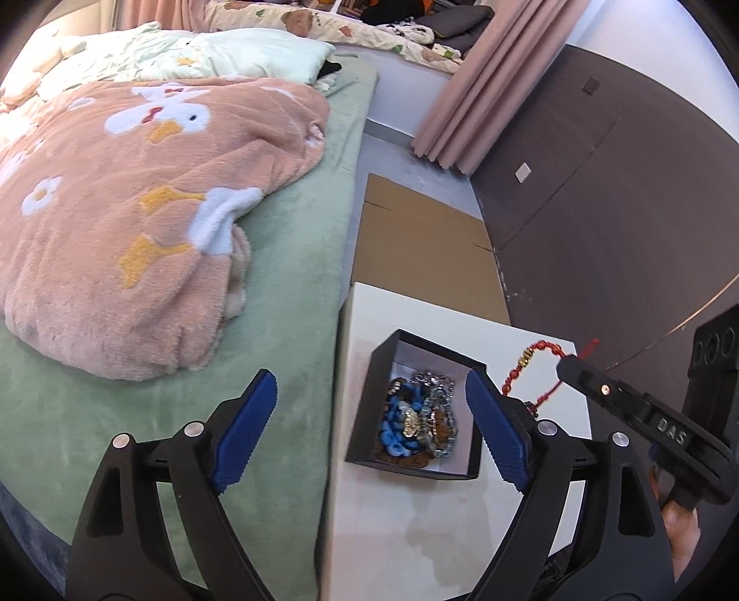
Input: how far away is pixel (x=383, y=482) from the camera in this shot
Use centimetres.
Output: approx. 22.3 centimetres
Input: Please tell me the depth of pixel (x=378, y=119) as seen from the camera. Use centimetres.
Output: approx. 147.5 centimetres
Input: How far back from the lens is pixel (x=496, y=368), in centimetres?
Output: approx. 34.8 centimetres
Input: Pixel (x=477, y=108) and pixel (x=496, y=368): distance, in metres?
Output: approx. 1.449 metres
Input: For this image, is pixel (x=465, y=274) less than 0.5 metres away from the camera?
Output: no
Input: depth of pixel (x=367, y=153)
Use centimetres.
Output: approx. 140.8 centimetres
